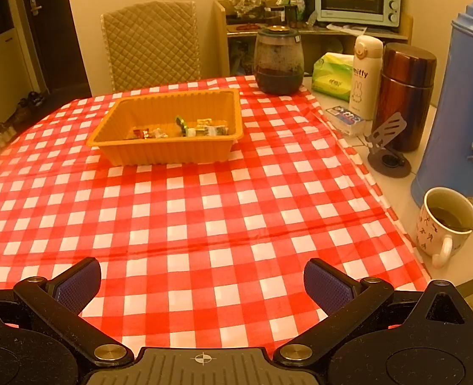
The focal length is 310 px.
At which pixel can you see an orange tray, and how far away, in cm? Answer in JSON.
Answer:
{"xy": [136, 152], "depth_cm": 53.2}

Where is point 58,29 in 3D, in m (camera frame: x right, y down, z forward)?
(-1.815, -1.700, 2.586)

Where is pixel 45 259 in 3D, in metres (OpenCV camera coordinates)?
(-0.275, 0.100, 0.393)

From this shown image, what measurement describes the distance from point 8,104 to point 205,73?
2.127 meters

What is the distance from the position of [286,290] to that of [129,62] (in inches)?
50.75

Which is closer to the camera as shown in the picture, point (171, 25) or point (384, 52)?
point (384, 52)

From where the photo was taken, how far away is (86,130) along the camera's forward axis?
682 mm

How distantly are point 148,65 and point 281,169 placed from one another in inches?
41.82

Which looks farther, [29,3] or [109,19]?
[29,3]

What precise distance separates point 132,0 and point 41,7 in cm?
207.1

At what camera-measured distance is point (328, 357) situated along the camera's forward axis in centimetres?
6.1

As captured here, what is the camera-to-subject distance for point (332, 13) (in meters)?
1.208

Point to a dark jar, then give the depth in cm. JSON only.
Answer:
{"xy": [278, 61], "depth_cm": 70.9}

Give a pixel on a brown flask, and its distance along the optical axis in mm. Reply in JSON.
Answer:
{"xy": [405, 95], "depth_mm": 511}

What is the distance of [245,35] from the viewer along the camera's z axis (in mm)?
1145

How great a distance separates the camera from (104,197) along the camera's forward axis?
499 mm

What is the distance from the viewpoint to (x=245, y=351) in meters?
0.059

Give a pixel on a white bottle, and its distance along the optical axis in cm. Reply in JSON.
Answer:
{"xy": [366, 74], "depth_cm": 60.3}

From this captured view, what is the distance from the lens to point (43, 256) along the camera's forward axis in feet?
1.307

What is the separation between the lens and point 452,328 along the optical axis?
59 mm

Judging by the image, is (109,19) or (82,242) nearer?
(82,242)
